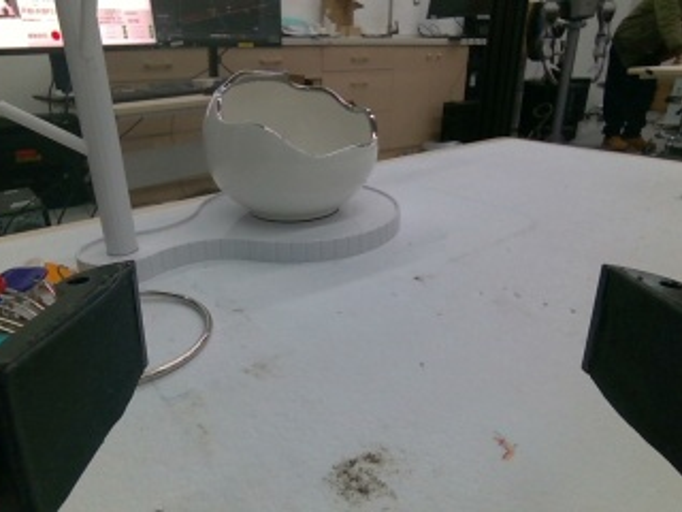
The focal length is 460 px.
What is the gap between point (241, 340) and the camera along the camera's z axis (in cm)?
23.3

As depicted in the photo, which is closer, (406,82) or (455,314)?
(455,314)

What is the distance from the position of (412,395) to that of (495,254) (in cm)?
16.9

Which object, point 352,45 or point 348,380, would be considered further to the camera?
point 352,45

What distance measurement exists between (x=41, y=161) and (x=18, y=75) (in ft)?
2.653

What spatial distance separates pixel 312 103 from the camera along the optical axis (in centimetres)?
39.9

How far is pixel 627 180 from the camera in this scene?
53.1 centimetres

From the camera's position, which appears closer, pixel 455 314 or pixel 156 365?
pixel 156 365

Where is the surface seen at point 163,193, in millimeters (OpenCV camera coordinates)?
(-859, -303, 2185)

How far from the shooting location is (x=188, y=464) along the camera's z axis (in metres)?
0.162

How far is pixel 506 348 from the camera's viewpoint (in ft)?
0.753

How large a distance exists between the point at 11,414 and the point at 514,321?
9.43 inches

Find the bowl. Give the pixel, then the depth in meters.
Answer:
(293, 150), 0.306 meters

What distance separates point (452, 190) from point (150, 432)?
1.275 ft

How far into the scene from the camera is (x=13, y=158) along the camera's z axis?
2.242 metres

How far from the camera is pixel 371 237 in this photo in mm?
339

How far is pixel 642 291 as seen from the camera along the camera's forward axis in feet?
0.252

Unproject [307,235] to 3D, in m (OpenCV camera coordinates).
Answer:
(-0.024, -0.014, 0.328)
